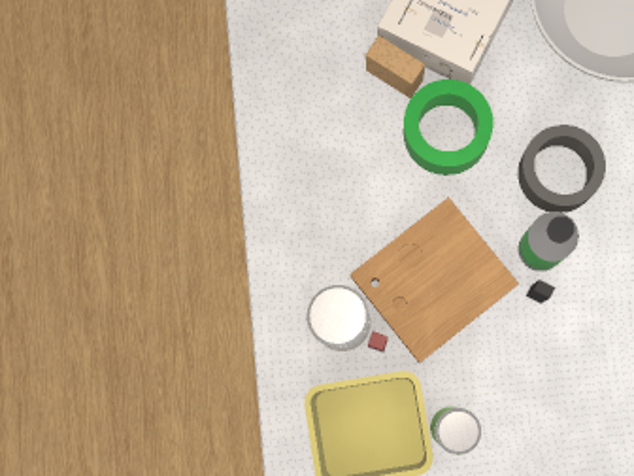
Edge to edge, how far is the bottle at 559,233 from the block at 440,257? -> About 2.6 cm
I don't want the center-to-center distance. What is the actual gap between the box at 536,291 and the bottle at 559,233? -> About 2.1 cm
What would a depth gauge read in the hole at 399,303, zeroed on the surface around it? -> About 0.8 cm
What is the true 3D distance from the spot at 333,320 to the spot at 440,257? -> About 18.0 cm
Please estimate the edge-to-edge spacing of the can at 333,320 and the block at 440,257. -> About 0.8 cm
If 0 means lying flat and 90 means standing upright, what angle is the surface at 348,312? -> About 0 deg
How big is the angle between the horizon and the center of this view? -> About 79 deg
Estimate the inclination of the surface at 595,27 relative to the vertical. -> About 90 deg
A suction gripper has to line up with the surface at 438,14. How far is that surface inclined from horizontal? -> About 0 deg
